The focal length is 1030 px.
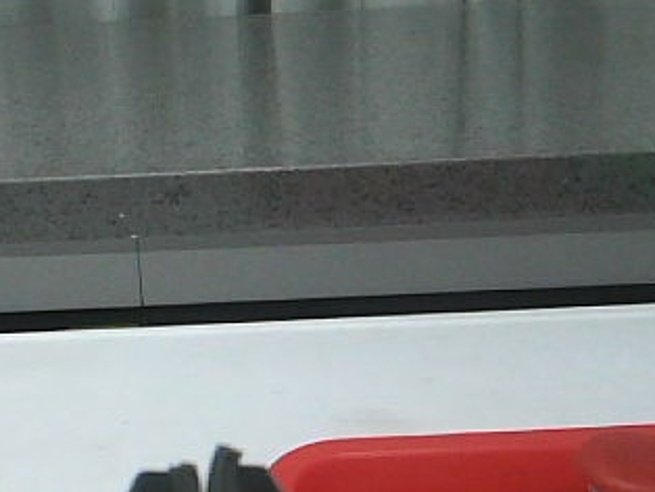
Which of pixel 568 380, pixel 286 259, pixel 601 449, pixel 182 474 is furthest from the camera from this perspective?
pixel 286 259

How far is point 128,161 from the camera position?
2.011 feet

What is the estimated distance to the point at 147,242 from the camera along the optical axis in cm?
60.3

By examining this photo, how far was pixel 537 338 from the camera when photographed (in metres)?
0.61

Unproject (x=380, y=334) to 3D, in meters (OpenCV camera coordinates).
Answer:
(0.031, 0.052, 0.612)

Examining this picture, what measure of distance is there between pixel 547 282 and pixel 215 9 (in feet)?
2.02

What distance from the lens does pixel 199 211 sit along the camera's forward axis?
59.8 centimetres

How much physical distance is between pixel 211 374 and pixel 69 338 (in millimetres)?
99

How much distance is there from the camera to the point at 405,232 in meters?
0.62

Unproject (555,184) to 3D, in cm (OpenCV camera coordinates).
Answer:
(13.0, -3.5, 61.8)

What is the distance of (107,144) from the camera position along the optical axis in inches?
25.52

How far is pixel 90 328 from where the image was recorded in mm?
621

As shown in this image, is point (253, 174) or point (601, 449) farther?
point (253, 174)

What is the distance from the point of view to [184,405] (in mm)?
529

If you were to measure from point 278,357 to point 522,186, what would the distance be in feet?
0.57

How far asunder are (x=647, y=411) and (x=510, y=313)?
121 mm

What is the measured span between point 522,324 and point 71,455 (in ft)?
0.93

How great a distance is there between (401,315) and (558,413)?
13.9 cm

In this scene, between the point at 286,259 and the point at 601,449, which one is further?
the point at 286,259

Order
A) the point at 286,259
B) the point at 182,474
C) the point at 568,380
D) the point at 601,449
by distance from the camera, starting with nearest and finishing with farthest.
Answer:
the point at 182,474
the point at 601,449
the point at 568,380
the point at 286,259

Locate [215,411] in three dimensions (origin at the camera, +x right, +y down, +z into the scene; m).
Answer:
(-0.057, 0.086, 0.525)

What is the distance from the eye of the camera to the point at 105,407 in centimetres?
52.6

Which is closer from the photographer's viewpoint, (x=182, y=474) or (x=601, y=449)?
(x=182, y=474)
